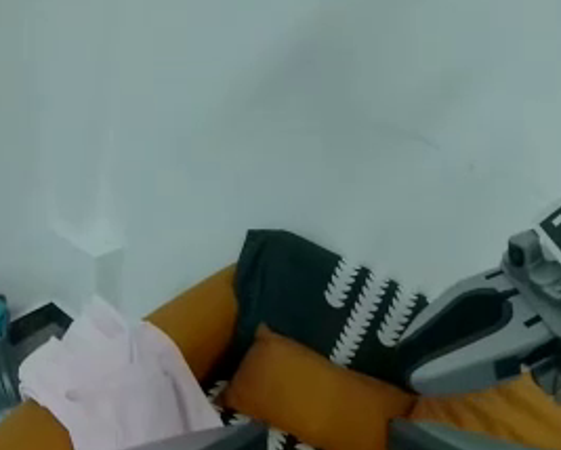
Input: how far is it the surface at <429, 139> to the surface at <438, 373>
Output: 52.1 centimetres
Input: I want to know how far the surface at <419, 228> is from the camera.
Output: 63.0 centimetres
Input: How far is the surface at <49, 272> from where the picture was taken?
Output: 102.9 centimetres
